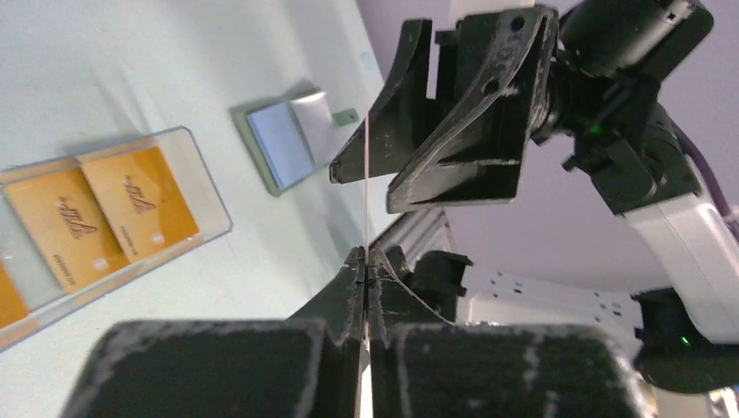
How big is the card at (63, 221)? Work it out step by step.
Actual span ≈ 8.7 cm
Edges: (40, 176), (94, 281)
Span in the image = √((94 - 40)² + (281 - 176)²) = 118 px
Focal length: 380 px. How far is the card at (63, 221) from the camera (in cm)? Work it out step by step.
Depth = focal length × actual span / span in the image = 380 × 8.7 / 118 = 28.0 cm
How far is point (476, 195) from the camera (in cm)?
21.0
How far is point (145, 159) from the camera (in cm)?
32.6
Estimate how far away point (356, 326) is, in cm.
7.6
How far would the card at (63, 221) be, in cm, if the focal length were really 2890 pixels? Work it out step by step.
Depth = focal length × actual span / span in the image = 2890 × 8.7 / 118 = 213.1 cm
